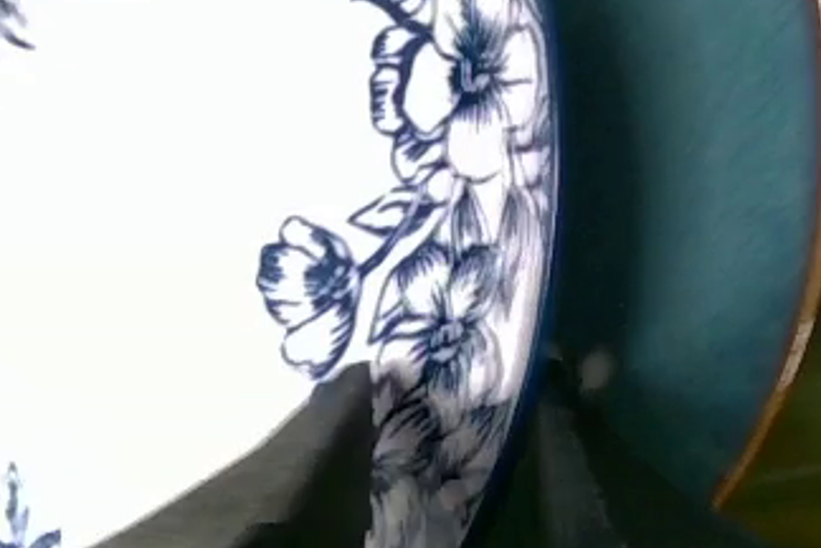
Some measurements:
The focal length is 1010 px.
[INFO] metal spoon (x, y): no metal spoon in this image
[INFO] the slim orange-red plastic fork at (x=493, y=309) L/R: not in the image
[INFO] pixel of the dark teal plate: (x=685, y=19)
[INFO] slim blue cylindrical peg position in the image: not in the image
